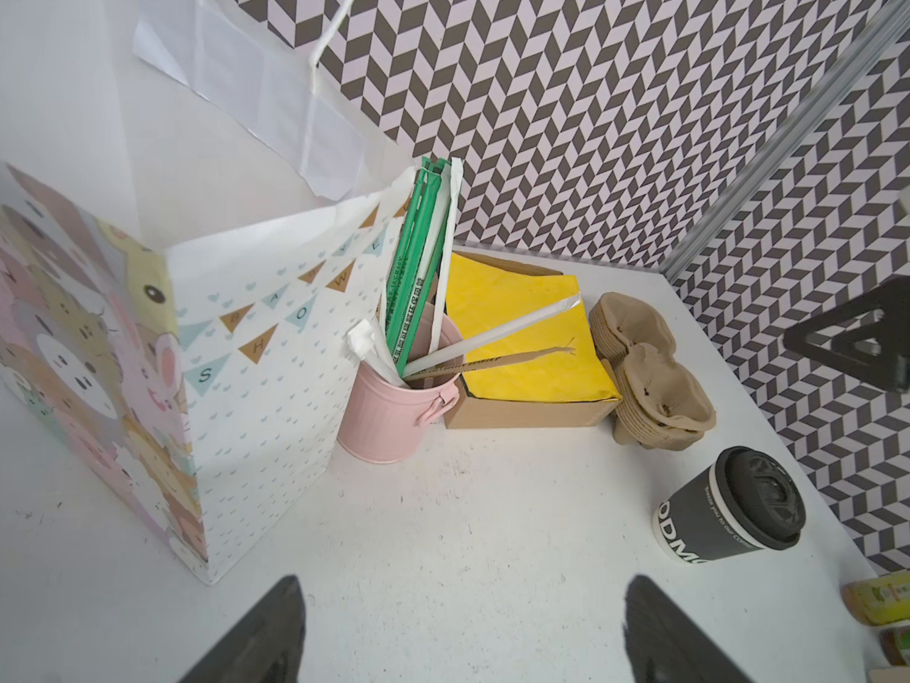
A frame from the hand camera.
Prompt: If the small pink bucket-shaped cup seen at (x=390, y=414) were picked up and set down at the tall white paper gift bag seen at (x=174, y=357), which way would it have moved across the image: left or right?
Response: left

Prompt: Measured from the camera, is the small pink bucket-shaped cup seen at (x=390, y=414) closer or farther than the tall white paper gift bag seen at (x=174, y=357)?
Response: farther

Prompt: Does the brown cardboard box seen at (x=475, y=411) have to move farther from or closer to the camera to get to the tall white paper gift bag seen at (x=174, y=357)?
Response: closer

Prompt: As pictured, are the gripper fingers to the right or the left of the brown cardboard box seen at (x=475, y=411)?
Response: left

